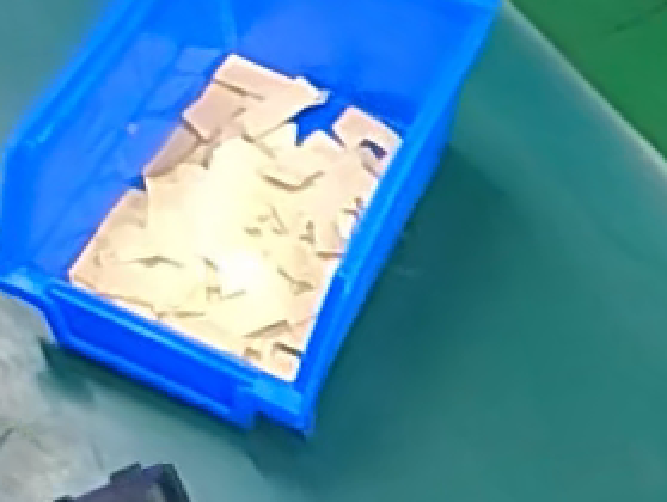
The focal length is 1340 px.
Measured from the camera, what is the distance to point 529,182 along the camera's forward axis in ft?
1.49

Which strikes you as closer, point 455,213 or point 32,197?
point 32,197

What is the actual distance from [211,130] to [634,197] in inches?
5.66

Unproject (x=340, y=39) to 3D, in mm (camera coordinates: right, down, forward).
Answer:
(3, -74, 465)

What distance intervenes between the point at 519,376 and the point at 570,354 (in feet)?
0.06

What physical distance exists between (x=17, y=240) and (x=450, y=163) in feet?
0.49

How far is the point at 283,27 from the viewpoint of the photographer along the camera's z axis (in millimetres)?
469

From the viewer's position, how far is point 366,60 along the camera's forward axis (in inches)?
18.92

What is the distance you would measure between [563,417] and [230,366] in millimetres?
103

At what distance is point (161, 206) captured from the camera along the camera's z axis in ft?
1.45

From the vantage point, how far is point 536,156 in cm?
45.6

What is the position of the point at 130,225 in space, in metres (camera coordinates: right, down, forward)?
(-0.066, -0.008, 0.436)

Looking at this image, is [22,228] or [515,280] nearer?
[22,228]

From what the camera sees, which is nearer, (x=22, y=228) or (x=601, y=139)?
(x=22, y=228)

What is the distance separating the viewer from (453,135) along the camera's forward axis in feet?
1.53

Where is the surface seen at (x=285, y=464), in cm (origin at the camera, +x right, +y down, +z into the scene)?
(-1.5, 6.5, 41.5)

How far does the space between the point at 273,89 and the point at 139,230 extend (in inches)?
2.99

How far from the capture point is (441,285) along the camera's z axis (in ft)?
1.44

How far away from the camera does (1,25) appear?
20.66 inches

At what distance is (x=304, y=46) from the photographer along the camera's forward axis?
0.47 meters

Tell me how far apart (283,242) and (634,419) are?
0.403 ft
